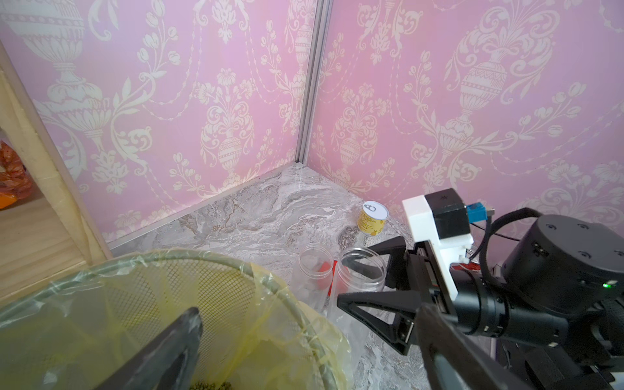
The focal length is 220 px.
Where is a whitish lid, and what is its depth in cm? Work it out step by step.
Pixel: (375, 210)
Endpoints: (363, 204), (387, 216)
Size in pixels = sqrt((387 - 363)^2 + (216 - 204)^2) = 27 px
True size: about 7.3 cm
Distance = focal length * true size / size in pixels = 220 * 7.3 / 27 = 59.5 cm
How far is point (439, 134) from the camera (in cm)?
59.9
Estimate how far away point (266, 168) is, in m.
0.814
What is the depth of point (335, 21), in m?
0.672
